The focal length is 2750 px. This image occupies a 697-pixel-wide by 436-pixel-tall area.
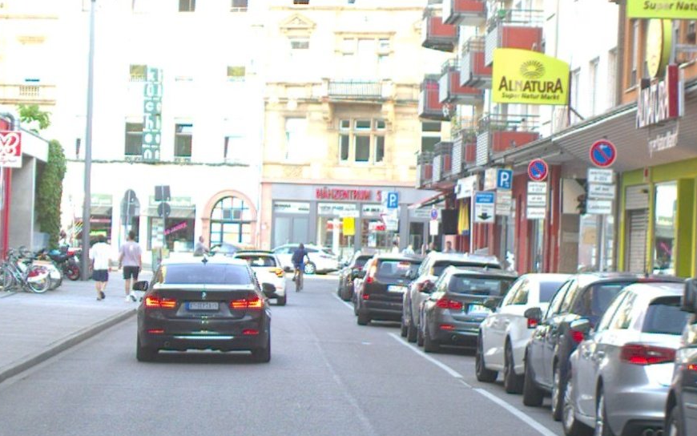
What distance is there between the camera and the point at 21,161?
7748cm

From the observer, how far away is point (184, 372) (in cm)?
3305

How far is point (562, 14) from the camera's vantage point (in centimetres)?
7786

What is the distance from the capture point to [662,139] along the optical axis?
48899 millimetres
